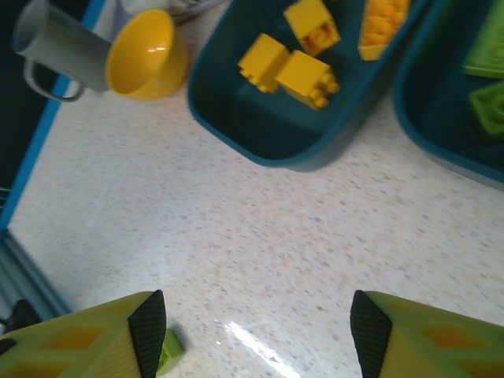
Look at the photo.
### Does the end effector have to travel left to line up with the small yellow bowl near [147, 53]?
Yep

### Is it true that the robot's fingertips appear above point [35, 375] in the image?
Yep

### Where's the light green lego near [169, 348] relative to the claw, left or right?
Left

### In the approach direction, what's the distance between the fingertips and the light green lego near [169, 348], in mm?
Approx. 134 millimeters

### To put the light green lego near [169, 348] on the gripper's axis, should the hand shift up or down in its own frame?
Down

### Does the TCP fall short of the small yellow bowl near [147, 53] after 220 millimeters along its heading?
Yep

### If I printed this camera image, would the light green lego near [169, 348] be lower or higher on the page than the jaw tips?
Lower

